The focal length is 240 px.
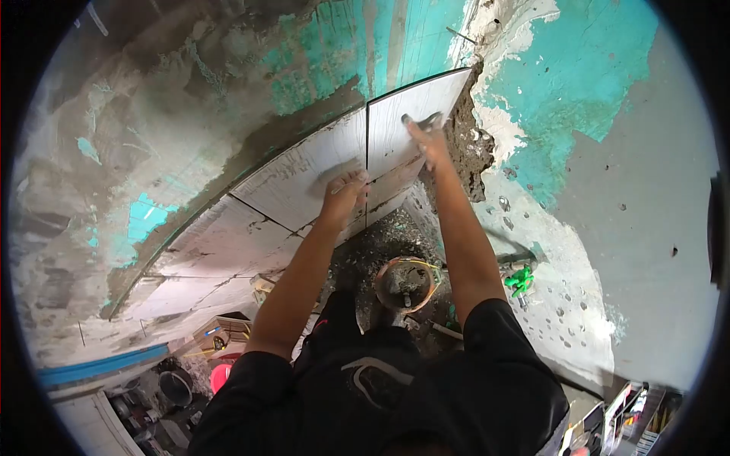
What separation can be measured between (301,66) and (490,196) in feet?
1.852

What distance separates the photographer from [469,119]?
1.565ft

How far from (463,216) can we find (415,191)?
765 mm

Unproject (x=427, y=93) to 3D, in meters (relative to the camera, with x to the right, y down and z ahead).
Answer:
(0.114, -0.259, 0.377)

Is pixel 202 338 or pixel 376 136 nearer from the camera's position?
pixel 376 136

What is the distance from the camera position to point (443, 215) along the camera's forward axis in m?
0.398

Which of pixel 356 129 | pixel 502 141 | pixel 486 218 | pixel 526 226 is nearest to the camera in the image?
pixel 356 129

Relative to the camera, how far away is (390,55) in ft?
0.863

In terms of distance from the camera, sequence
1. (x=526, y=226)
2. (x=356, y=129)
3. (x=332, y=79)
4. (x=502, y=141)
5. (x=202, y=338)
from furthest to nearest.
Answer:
(x=202, y=338), (x=526, y=226), (x=502, y=141), (x=356, y=129), (x=332, y=79)

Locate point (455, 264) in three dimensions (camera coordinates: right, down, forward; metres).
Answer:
(0.145, 0.055, 0.363)

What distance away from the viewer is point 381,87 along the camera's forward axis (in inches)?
12.90

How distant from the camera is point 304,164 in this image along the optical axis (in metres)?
0.382

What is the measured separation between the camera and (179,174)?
218mm

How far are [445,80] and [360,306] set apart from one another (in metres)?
1.192

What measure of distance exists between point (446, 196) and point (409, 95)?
0.194 metres

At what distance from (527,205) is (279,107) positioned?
54.0cm

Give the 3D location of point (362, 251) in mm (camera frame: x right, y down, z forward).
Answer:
(-21, 120, 1359)

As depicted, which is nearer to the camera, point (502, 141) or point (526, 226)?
point (502, 141)

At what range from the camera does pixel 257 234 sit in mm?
502

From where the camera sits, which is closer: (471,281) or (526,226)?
(471,281)

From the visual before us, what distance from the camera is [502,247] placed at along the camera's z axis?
0.655 m

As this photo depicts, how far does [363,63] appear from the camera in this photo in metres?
0.254

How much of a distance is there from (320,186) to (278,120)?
234mm
